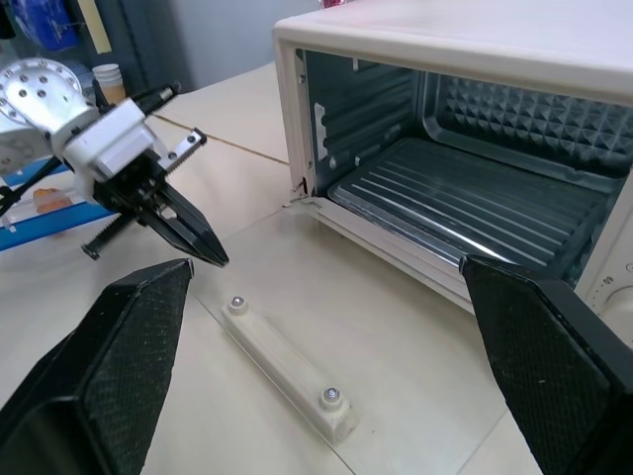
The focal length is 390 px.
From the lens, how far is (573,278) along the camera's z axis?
0.263 m

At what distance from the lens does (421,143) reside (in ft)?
1.414

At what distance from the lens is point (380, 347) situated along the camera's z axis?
0.285 meters

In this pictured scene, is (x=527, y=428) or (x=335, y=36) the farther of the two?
(x=335, y=36)

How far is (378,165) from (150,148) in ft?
0.729

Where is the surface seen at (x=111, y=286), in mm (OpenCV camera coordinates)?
(-39, 10, 76)

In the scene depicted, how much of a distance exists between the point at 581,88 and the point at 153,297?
0.203 meters

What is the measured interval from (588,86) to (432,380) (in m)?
0.191

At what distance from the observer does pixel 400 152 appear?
420mm

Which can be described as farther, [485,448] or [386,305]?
[386,305]

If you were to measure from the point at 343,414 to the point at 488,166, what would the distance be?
285 millimetres

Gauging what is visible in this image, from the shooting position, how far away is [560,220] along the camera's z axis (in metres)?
0.316

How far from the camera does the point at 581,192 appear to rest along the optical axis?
1.112ft

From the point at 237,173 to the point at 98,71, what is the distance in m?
0.708

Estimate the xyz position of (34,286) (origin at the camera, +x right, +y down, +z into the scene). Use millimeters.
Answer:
(-271, 50, 379)

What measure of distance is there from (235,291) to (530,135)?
0.328m

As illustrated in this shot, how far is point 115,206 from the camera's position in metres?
0.294

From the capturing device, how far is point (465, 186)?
37.2 cm

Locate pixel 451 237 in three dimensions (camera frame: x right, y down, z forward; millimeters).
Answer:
(115, 2, 317)

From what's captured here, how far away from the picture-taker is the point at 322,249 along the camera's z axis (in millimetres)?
385

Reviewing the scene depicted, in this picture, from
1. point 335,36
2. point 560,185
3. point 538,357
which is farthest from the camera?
point 560,185

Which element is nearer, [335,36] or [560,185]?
[335,36]

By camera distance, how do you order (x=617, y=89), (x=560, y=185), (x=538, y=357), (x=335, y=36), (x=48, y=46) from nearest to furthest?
(x=538, y=357) → (x=617, y=89) → (x=335, y=36) → (x=560, y=185) → (x=48, y=46)
